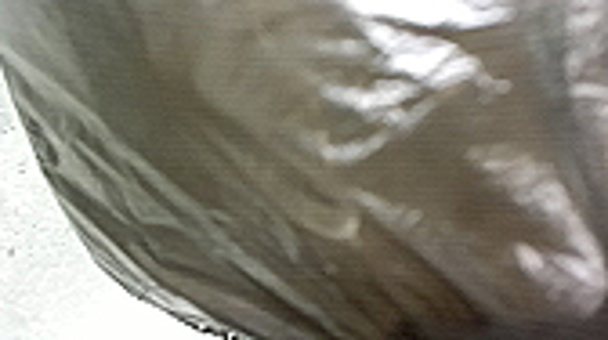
Let me know the depth of the spot at pixel column 45, row 316. [meters]

0.626

What's the camera depth reading for the spot at pixel column 74, row 305, in meters?

0.641

How much distance separates the camera from the spot at pixel column 23, row 294, in meters?

0.614

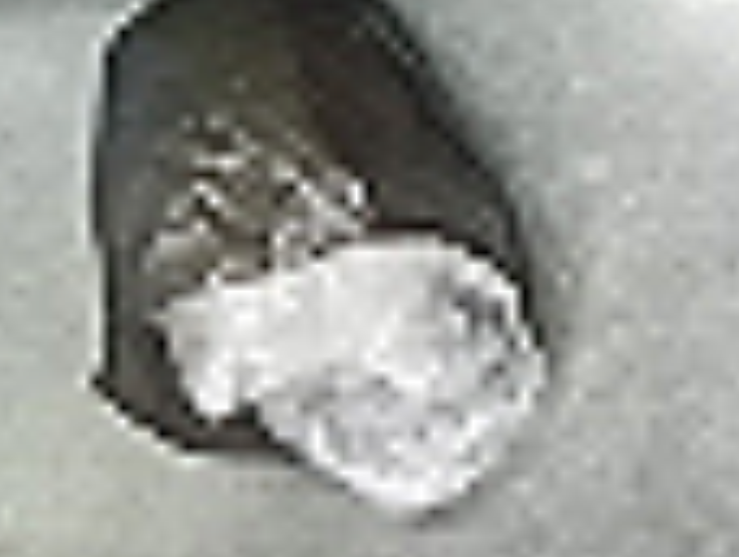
Let me know the depth of the spot at pixel column 291, row 174. [meters]

0.665

What's the camera depth reading for the spot at pixel column 110, row 317, in meters?

0.728

How much distance separates the camera from the spot at pixel column 356, row 511, in meters?

0.886

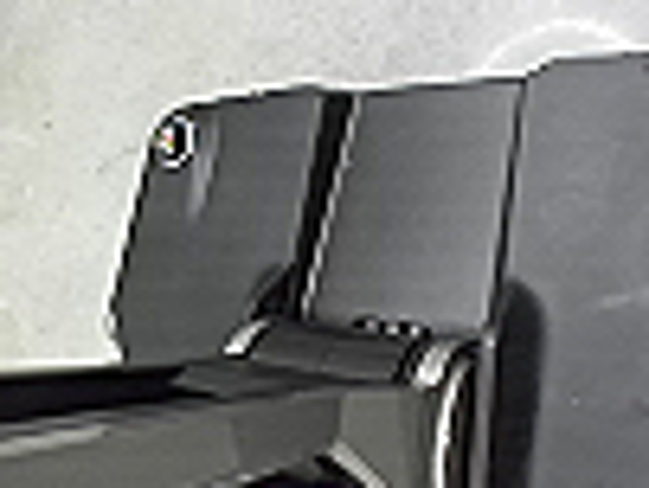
Let me know the depth of the spot at pixel column 35, row 285. [meters]

1.168

What's the camera depth reading for the spot at pixel column 16, row 343, in meters?

1.173

How much distance separates the camera from the spot at pixel column 324, row 478, in meters?

0.314

